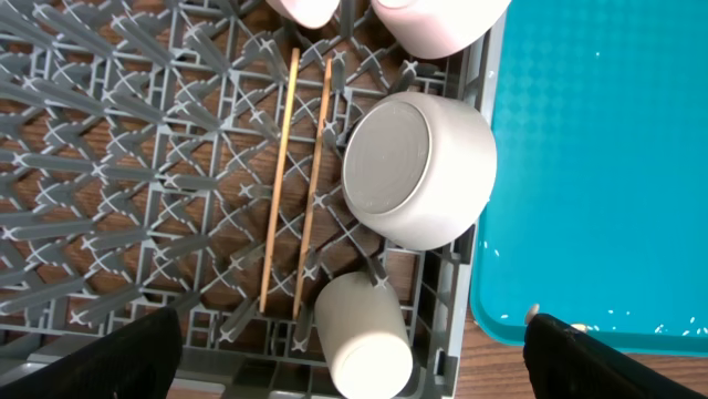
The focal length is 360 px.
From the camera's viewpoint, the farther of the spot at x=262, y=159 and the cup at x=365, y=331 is the spot at x=262, y=159.
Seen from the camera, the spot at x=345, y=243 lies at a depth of 13.7 inches.
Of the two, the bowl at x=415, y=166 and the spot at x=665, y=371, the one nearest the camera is the bowl at x=415, y=166.
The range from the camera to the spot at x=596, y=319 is 14.2 inches.
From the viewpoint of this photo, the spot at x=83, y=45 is 11.7 inches away.
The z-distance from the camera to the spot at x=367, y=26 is 13.2 inches.
